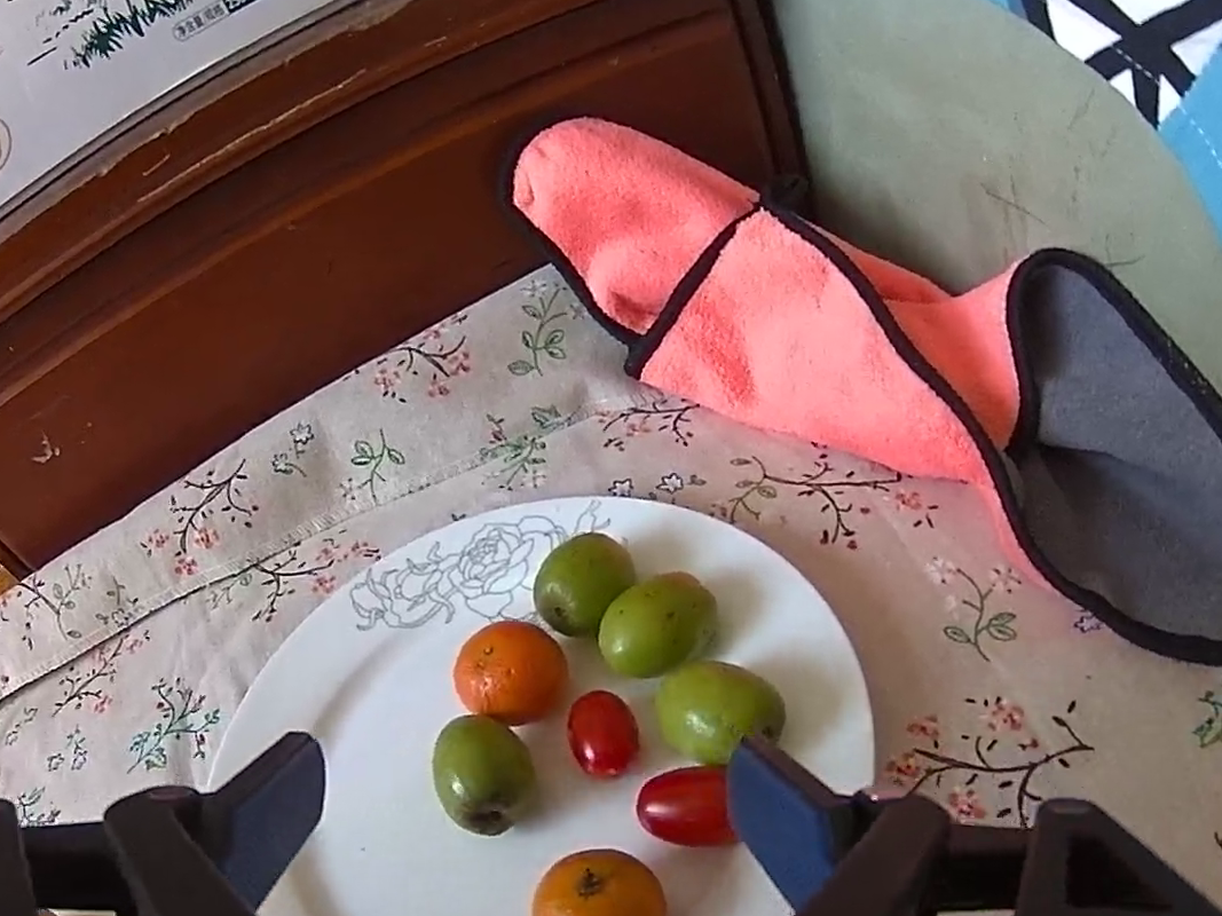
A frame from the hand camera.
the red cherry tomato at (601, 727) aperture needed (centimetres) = 2
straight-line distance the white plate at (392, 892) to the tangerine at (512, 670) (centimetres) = 7
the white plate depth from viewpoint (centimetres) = 23
